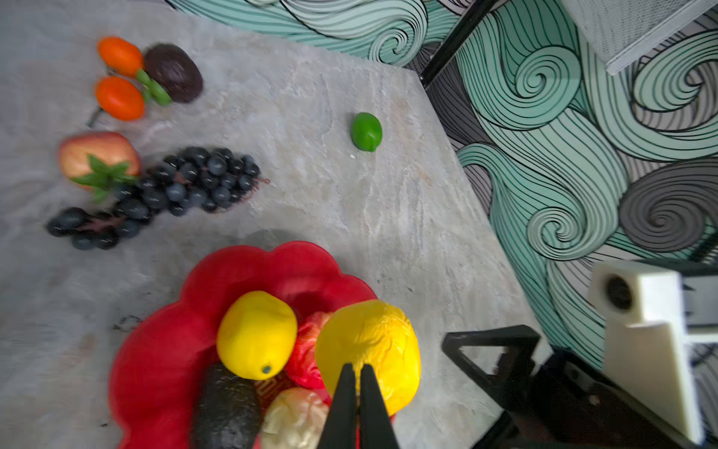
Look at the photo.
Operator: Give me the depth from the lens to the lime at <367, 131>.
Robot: ~43.7 cm
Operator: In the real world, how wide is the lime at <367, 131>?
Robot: ~5.6 cm
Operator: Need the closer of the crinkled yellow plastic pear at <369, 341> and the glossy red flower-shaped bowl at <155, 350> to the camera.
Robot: the crinkled yellow plastic pear
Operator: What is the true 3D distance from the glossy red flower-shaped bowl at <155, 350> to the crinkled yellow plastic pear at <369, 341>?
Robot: ~19.9 cm
